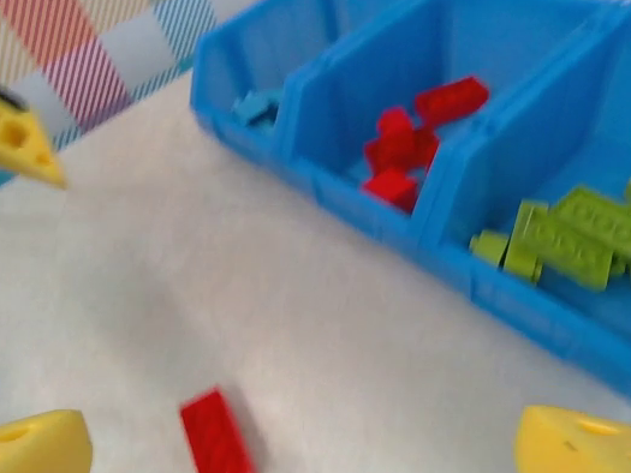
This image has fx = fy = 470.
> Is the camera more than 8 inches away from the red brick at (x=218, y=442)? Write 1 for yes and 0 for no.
1
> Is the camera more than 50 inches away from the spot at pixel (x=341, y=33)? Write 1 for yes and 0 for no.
0
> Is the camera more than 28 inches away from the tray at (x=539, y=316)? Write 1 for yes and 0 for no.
0
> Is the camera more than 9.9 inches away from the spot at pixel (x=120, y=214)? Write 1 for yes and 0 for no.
1
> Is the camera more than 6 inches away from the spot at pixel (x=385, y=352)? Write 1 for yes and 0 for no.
1
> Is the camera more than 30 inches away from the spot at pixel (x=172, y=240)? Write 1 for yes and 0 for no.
0
